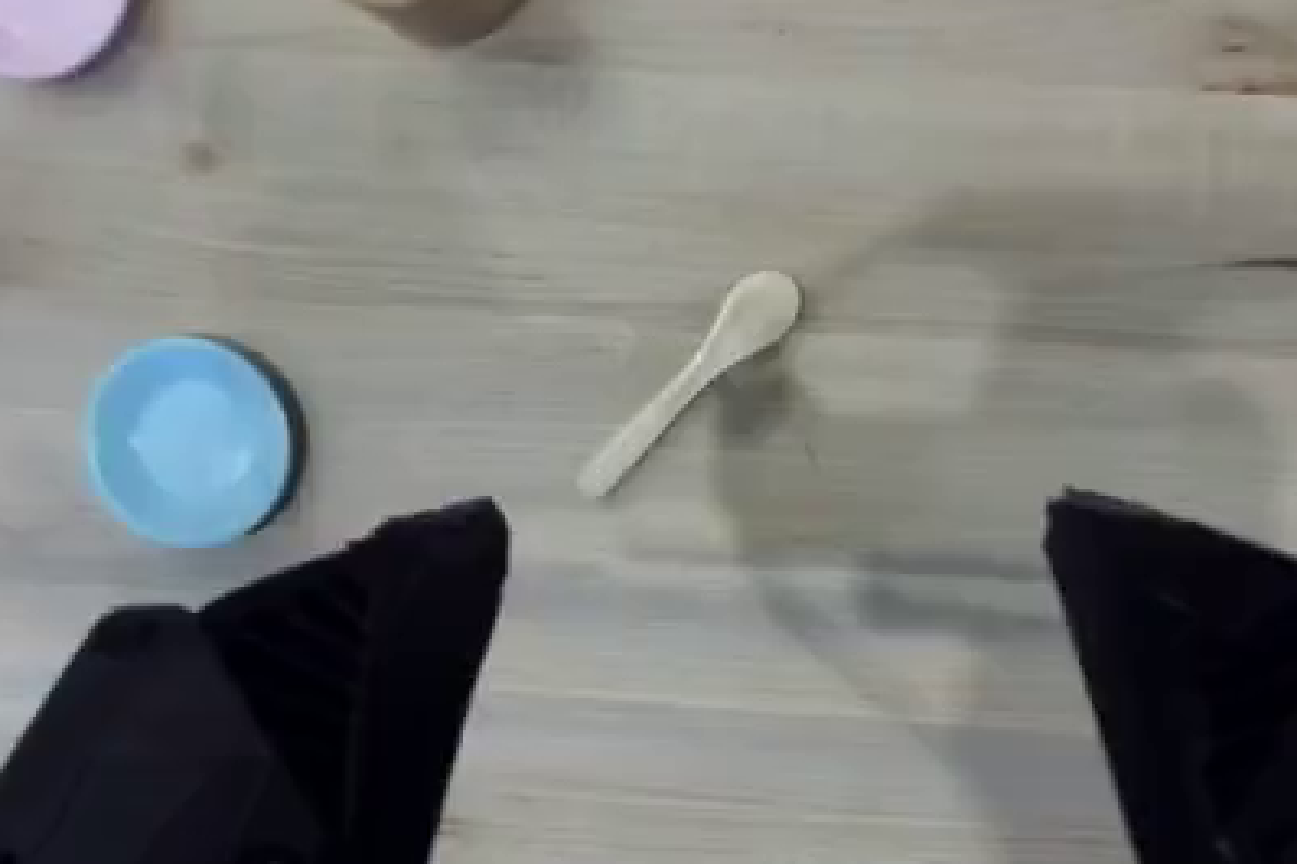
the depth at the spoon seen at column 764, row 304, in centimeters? 43.4
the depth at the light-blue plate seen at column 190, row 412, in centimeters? 44.9
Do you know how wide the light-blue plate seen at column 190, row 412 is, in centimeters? 8.2
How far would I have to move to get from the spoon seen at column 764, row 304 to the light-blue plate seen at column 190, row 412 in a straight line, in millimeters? 220
